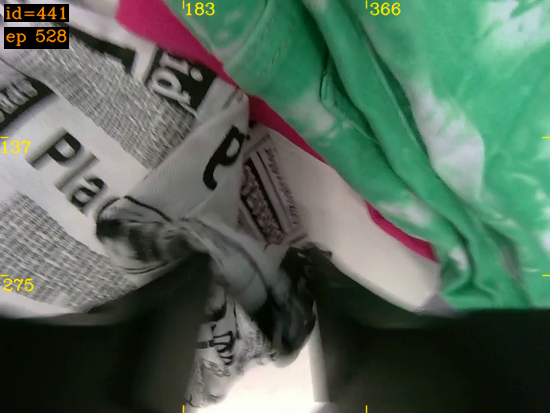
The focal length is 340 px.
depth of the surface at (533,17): 12.9 cm
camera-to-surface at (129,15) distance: 12.4 cm
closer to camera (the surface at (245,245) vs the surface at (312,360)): the surface at (245,245)
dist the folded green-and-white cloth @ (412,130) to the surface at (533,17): 6.7 cm
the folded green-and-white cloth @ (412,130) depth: 12.3 cm
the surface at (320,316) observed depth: 11.9 cm
